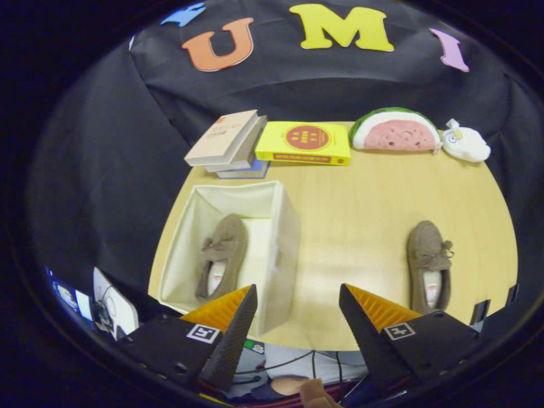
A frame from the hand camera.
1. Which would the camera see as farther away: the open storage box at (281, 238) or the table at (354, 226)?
The table lies farther out.
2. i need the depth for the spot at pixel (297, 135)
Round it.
It's 52 centimetres away.
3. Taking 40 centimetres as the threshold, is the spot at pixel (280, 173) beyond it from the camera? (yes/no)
Yes.
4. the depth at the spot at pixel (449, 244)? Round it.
That's 20 centimetres.
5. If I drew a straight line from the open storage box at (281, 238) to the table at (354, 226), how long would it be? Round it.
About 19 centimetres.
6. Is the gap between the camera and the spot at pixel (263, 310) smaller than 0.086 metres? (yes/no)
No.
